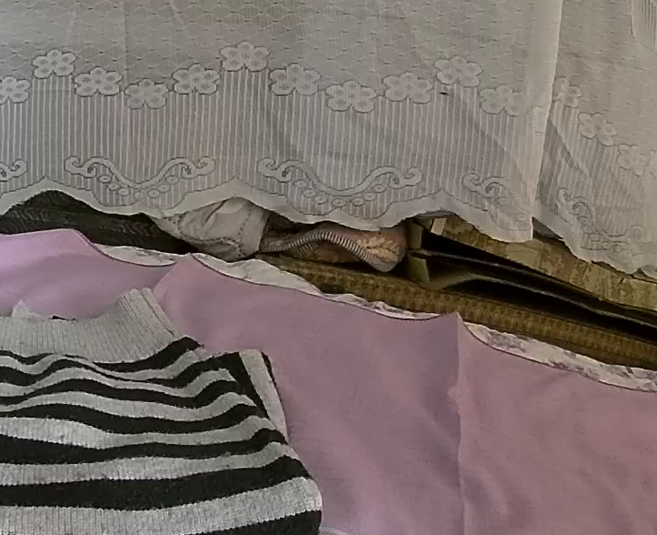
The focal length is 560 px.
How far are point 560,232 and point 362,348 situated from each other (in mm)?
336

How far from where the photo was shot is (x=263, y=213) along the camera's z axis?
626mm

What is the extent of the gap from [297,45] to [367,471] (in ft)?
1.457

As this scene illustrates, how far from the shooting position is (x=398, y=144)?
592mm

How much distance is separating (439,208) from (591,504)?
1.220ft

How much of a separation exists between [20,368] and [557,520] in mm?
317

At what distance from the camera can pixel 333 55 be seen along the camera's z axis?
1.857 ft

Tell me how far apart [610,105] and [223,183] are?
0.456 metres

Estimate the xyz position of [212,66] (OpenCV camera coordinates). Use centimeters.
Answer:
(-11.4, -22.0, 57.0)

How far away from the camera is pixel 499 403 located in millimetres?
381

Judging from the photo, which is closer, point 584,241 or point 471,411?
point 471,411

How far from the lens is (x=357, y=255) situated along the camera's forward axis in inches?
25.08

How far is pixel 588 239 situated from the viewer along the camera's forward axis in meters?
0.622

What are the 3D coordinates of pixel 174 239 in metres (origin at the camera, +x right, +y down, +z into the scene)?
(-0.171, -0.034, 0.619)

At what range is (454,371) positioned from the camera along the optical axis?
1.312 feet

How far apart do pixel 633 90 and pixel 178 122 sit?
1.729 feet

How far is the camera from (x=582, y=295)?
649mm

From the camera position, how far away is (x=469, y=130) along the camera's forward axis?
0.580 m

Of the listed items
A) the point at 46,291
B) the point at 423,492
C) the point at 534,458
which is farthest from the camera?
the point at 46,291

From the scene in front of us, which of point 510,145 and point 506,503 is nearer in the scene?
point 506,503

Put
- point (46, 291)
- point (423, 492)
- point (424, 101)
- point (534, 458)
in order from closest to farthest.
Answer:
point (423, 492), point (534, 458), point (46, 291), point (424, 101)

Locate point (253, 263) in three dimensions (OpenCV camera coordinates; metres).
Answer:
(-0.074, -0.004, 0.558)

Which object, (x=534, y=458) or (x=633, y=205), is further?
(x=633, y=205)
